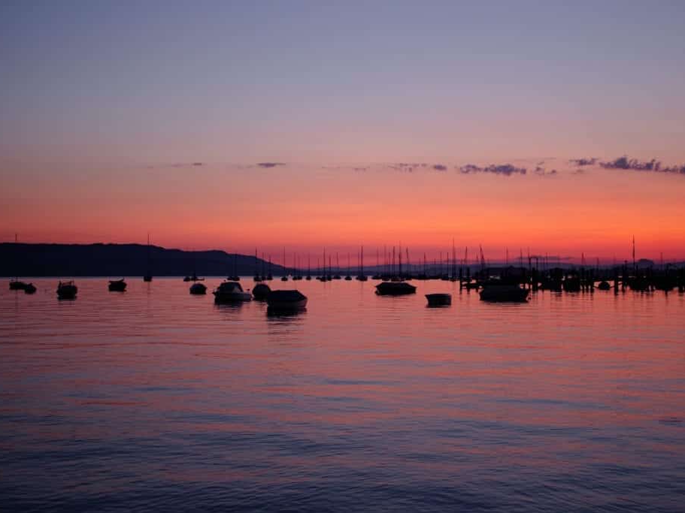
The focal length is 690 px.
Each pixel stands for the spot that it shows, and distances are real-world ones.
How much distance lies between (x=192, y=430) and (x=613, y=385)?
1663cm

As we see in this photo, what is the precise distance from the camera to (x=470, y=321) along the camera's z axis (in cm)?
6478

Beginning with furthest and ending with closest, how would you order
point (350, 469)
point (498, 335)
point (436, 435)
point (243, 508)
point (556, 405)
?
point (498, 335) > point (556, 405) > point (436, 435) > point (350, 469) > point (243, 508)

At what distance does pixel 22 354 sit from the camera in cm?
3736

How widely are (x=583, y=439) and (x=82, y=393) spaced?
1766 centimetres

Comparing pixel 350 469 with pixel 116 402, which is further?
pixel 116 402

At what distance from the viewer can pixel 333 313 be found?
77.3 metres

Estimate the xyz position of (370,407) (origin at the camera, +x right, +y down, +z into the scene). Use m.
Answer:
(0.92, 5.02, 22.89)

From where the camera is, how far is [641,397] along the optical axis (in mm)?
24589

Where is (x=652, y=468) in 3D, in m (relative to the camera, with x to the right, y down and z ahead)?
(7.15, 4.90, 15.84)

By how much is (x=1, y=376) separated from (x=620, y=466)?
985 inches

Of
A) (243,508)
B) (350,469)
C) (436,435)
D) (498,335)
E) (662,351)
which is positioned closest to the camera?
(243,508)

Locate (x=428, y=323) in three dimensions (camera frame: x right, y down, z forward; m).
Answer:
(7.63, 5.97, 61.34)

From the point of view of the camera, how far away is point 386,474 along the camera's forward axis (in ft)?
50.7

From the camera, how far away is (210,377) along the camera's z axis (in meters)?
29.7

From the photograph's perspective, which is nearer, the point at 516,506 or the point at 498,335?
the point at 516,506

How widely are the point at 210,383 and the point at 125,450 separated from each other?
1052 centimetres

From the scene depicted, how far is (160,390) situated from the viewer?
26.5m

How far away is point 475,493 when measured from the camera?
14.1 meters

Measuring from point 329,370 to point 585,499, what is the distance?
1877cm

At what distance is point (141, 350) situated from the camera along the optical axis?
4000 cm

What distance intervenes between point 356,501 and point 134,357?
25666 millimetres

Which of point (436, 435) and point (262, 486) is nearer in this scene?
point (262, 486)
